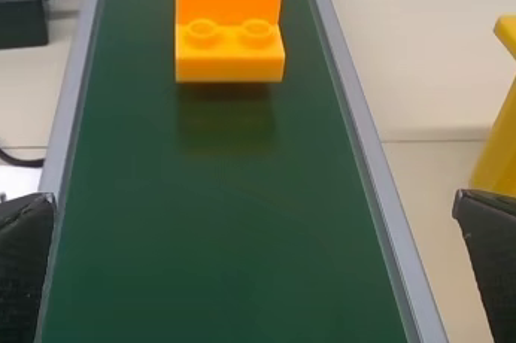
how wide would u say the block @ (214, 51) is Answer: 1.7 cm or so.
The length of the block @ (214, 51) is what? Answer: Best guess, 3.2 cm.
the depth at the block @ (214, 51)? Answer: That's 17.6 cm.
